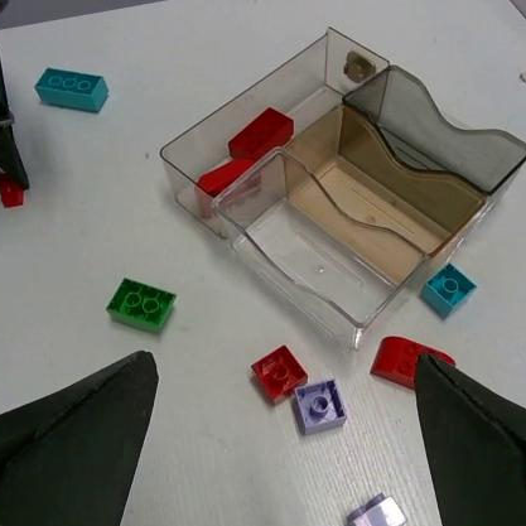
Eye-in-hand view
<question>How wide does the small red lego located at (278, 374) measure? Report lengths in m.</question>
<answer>0.035</answer>
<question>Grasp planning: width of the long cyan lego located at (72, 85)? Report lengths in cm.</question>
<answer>3.8</answer>
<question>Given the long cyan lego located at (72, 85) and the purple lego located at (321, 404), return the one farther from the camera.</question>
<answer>long cyan lego</answer>
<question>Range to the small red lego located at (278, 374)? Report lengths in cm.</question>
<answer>38.4</answer>
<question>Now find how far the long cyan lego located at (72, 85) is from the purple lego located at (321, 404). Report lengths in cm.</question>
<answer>42.2</answer>
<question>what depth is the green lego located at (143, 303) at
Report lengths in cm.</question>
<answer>39.9</answer>
